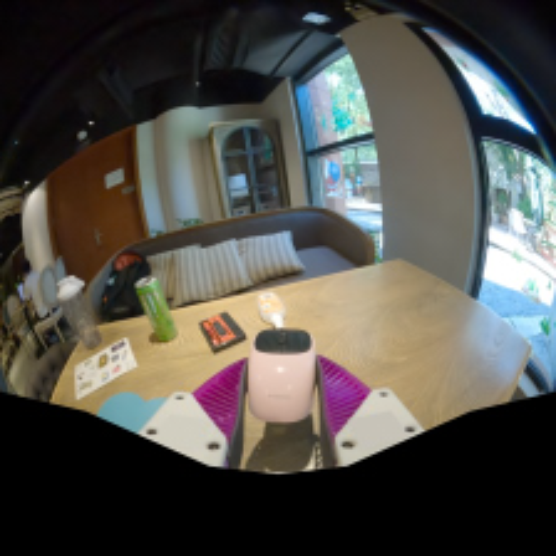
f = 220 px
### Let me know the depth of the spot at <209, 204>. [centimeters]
about 265.0 cm

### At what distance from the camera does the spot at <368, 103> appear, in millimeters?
about 968 mm

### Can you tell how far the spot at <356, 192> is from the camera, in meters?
about 1.710 m

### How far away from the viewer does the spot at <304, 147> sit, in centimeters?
about 208.0 cm

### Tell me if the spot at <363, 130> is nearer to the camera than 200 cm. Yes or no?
yes

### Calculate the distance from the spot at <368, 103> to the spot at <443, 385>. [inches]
about 60.9 in

